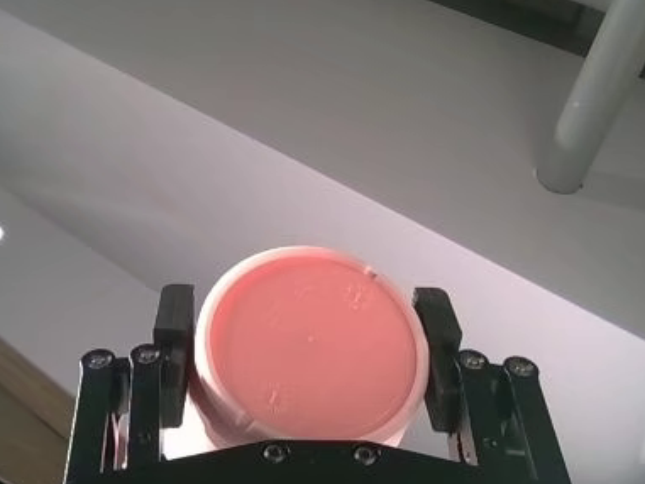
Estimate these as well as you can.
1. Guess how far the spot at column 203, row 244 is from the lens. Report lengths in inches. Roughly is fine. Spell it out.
Forty inches
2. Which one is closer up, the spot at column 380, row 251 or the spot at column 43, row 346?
The spot at column 380, row 251
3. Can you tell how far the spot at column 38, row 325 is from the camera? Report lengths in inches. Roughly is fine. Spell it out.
Forty-eight inches
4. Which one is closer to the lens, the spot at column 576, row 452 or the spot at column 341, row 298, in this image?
The spot at column 341, row 298
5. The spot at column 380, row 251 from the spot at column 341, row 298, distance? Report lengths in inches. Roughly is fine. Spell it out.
Twenty-three inches
